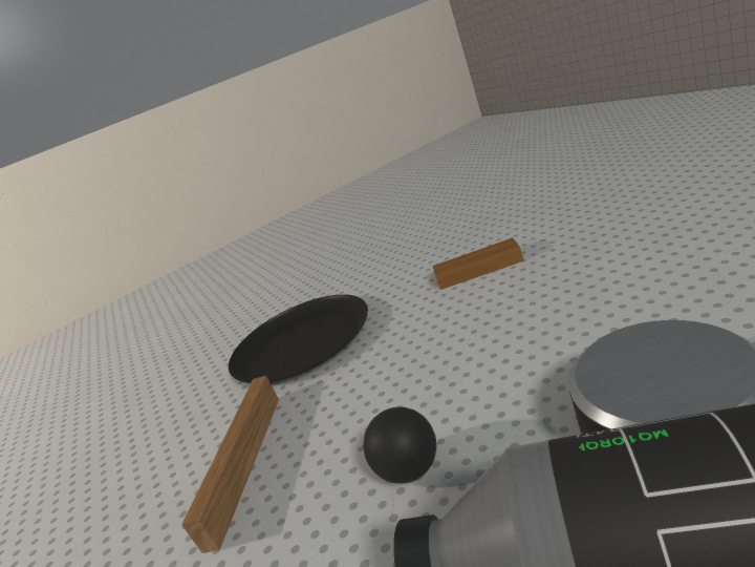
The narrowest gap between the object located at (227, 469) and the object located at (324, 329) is 1.2 cm.
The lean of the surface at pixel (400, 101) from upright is 0 degrees.
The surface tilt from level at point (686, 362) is 0 degrees.
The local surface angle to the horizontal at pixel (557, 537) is 36 degrees.
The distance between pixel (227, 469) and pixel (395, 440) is 11.9 cm.
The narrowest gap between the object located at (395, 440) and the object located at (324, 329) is 12.8 cm.
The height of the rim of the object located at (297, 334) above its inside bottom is 0.8 cm.
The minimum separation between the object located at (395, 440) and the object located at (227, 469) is 9.2 cm.
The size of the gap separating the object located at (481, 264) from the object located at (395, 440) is 19.4 cm.
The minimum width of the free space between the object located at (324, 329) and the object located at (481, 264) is 6.7 cm.
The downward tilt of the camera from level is 22 degrees.
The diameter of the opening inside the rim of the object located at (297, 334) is 13.3 cm.
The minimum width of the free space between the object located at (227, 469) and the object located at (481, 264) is 17.2 cm.
